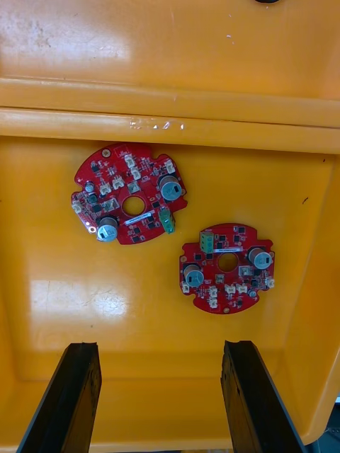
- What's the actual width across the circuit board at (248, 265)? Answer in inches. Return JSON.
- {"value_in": 3.5}
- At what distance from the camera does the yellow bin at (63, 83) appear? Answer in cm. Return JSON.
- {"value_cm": 15.0}
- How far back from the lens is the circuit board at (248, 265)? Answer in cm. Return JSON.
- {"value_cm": 26.3}
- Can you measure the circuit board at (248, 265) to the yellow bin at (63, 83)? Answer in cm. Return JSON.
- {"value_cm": 21.1}
